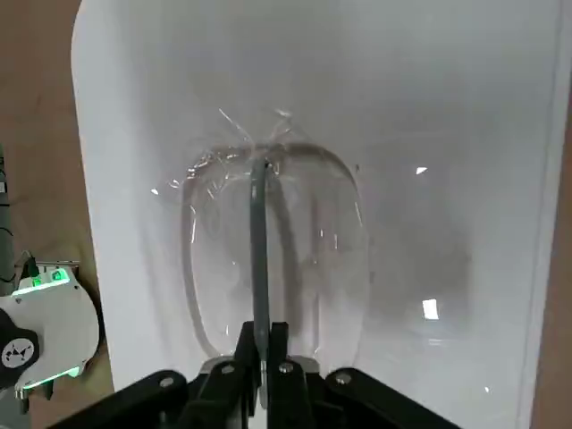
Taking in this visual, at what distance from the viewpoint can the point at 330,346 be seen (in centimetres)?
18.7

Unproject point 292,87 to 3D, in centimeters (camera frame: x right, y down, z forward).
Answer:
(0.3, -6.5, 17.5)

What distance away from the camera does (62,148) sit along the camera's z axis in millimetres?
572

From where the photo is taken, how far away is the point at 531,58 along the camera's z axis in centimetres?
14.6

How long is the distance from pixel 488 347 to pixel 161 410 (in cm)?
15.7

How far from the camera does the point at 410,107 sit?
0.164 m

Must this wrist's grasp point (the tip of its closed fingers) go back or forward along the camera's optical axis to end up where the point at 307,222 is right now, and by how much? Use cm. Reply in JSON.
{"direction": "forward", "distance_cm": 2.5}

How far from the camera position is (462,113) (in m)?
0.160

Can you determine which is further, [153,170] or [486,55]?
[153,170]

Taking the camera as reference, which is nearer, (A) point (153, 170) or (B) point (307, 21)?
(B) point (307, 21)

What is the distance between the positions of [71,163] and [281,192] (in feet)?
1.732

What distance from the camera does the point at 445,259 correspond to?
0.564 feet

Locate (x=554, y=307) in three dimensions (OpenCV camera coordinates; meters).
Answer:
(0.126, 0.043, 0.162)

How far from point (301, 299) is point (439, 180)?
0.093 meters

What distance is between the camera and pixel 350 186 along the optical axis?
17.9cm

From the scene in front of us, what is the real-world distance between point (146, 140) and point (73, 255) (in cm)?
50.2

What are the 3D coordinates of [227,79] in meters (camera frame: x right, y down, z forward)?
(-0.031, -0.071, 0.179)

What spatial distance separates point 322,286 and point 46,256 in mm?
636

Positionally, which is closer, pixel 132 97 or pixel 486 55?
pixel 486 55

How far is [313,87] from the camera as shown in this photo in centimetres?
17.3

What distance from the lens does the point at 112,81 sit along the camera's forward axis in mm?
185

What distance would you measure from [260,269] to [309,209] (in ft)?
0.133

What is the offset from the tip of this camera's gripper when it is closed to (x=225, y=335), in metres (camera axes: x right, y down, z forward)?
(-0.026, 0.013, 0.040)

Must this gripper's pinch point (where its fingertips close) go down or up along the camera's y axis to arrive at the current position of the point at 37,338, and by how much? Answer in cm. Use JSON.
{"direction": "down", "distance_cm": 11.9}

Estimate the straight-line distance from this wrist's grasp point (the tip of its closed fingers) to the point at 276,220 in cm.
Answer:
5.8
